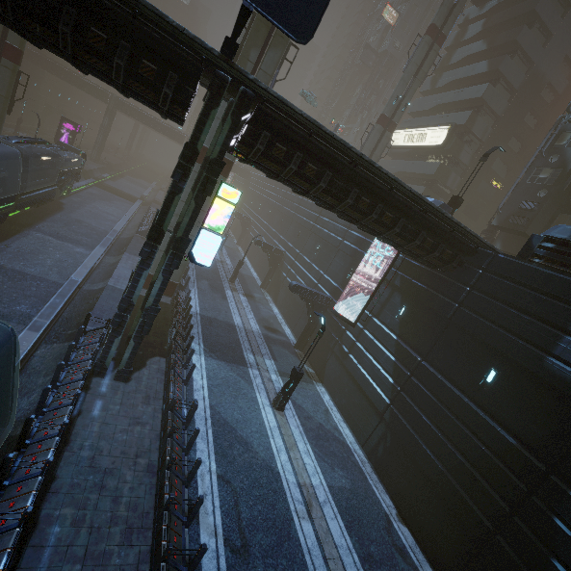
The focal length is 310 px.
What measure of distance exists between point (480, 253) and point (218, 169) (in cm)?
1251

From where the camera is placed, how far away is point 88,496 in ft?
27.8

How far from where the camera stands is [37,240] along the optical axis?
2184 cm

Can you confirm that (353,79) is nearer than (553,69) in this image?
No

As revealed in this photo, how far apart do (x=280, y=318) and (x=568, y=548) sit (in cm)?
2213

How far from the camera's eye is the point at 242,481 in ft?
37.2

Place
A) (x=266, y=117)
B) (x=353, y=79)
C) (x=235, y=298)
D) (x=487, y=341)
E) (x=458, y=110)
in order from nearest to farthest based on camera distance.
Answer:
(x=266, y=117) → (x=487, y=341) → (x=235, y=298) → (x=458, y=110) → (x=353, y=79)

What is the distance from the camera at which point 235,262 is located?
39.7 meters

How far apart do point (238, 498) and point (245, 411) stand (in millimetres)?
4353

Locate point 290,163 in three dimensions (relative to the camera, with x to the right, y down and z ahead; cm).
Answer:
(16, -433, 1083)

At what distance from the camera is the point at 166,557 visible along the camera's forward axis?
731 cm

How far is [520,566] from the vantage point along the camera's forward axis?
32.9 ft

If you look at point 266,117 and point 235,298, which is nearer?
point 266,117

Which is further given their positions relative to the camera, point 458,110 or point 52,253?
point 458,110

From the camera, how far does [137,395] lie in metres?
12.4

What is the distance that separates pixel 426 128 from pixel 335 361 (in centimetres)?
3280

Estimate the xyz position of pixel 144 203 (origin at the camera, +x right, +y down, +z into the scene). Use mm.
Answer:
(-22838, -13296, 49227)

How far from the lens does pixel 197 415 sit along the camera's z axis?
1312 cm

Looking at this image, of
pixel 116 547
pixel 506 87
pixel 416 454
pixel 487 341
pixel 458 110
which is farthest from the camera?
pixel 458 110

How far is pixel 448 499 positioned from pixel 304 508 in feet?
18.7

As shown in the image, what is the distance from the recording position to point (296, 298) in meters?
28.4

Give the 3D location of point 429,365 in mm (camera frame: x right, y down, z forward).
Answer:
(7010, 3877, 15226)

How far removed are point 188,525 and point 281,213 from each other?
3510 centimetres
